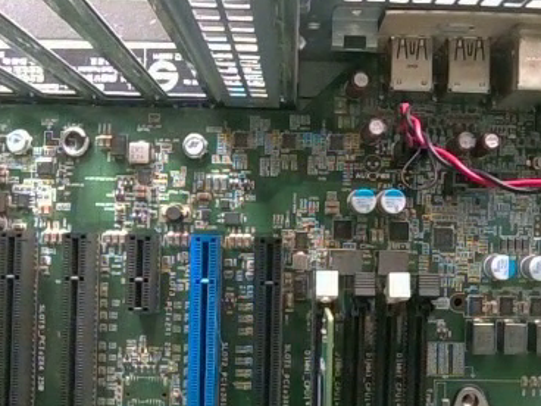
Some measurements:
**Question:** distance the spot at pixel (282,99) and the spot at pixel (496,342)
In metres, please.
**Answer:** 0.11

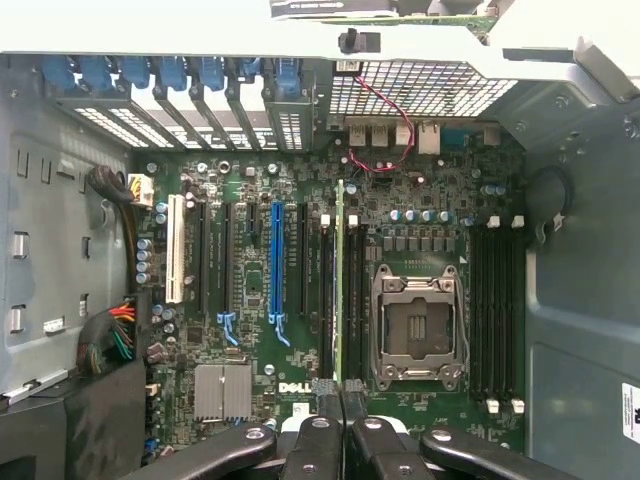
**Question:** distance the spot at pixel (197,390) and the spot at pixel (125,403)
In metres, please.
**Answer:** 0.06

